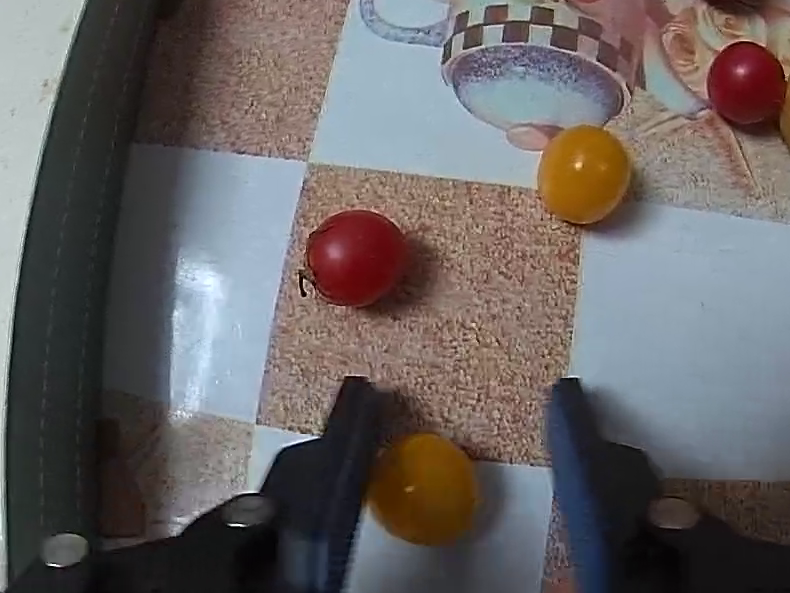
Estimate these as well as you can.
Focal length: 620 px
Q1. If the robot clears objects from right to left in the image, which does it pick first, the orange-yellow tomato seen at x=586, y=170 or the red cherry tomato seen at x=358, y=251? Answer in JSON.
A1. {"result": "the orange-yellow tomato"}

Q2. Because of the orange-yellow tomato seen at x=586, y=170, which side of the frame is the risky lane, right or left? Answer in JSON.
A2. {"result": "right"}

